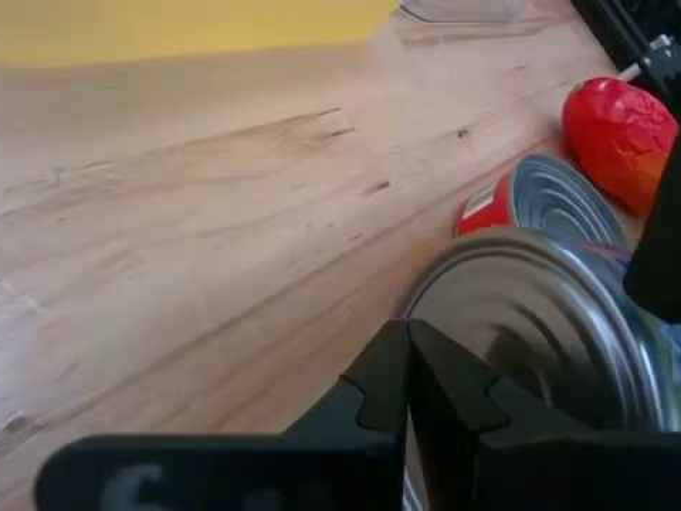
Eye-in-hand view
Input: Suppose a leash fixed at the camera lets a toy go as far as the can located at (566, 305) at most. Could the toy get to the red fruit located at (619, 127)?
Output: no
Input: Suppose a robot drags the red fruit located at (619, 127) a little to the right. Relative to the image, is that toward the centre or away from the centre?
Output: away from the centre
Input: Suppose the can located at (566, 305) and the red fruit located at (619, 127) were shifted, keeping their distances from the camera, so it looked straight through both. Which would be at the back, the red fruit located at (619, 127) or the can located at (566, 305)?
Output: the red fruit
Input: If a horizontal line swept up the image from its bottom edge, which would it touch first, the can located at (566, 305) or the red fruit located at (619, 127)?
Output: the can
